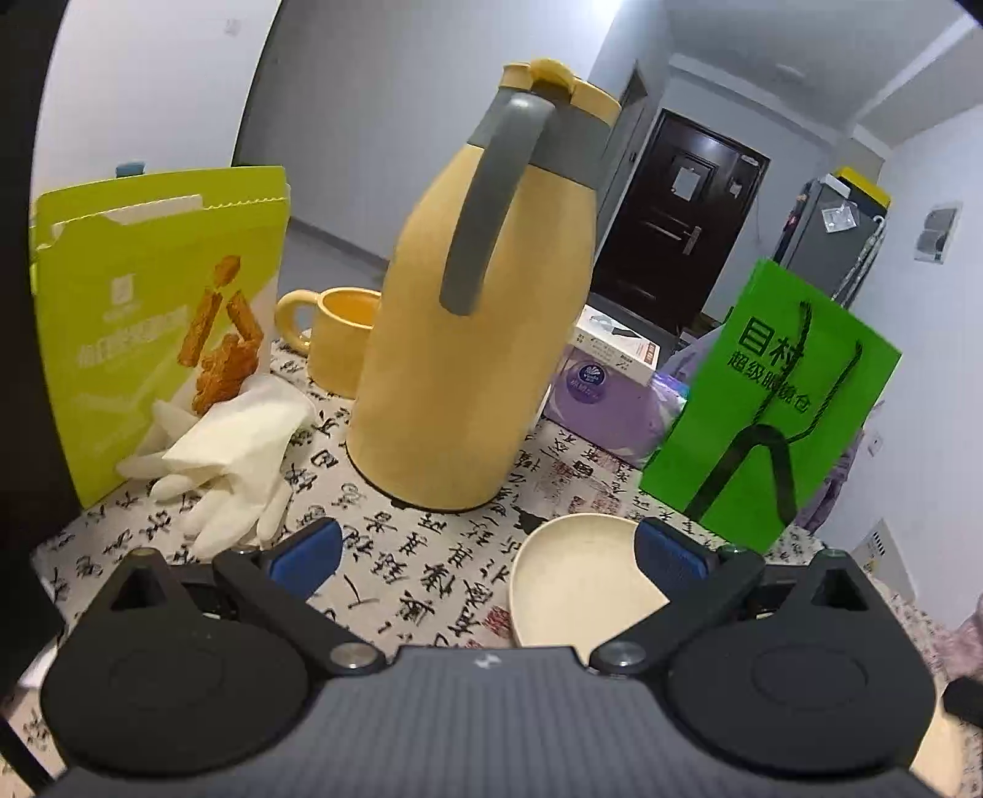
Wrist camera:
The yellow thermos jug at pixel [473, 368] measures 13.1 cm across.
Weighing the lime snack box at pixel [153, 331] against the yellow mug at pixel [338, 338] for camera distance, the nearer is the lime snack box.
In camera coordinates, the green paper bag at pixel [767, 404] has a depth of 38.9 cm.
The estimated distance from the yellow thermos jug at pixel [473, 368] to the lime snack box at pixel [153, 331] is 21.2 cm.
